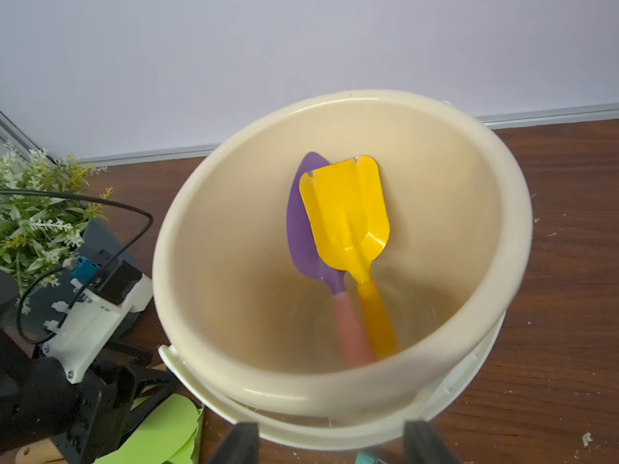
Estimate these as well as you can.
How far apart sideways are the gripper tips and the cream plastic bucket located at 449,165, and in what direction? Round it. -> right 9 cm
How far apart sideways are the gripper tips and the yellow trowel located at 341,189, and in what direction? Round it. -> right 2 cm
whats the distance gripper tips -> the purple trowel located at 315,267
Round it. -> 20 cm
What forward distance along the tool axis separates the fingertips from the yellow trowel located at 341,189? Round it. -> 21 cm
Along the line the hand is pointing, how far ahead of the fingertips does the cream plastic bucket lie? Round it. -> 16 cm
